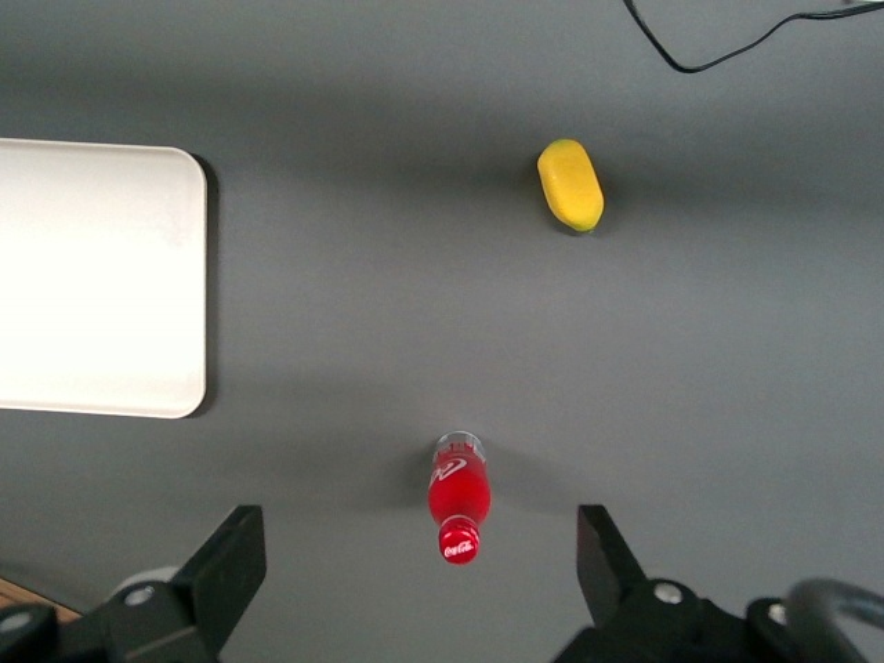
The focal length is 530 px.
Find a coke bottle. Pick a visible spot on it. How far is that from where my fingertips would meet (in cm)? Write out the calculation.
Where the fingertips would meet: at (415, 514), depth ≈ 15.5 cm
Coke bottle: at (459, 482), depth ≈ 42.2 cm
Forward = object depth - fingertip depth = 42.2 - 15.5 = 26.7 cm
Right of the fingertips ≈ 1.8 cm
Down from the fingertips ≈ 6.6 cm
Total distance = sqrt(forward^2 + right^2 + down^2) = sqrt(26.7^2 + 1.8^2 + 6.6^2) = 27.6 cm
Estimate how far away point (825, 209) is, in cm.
51.5
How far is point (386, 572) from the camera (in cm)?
56.1
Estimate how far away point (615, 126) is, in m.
0.509
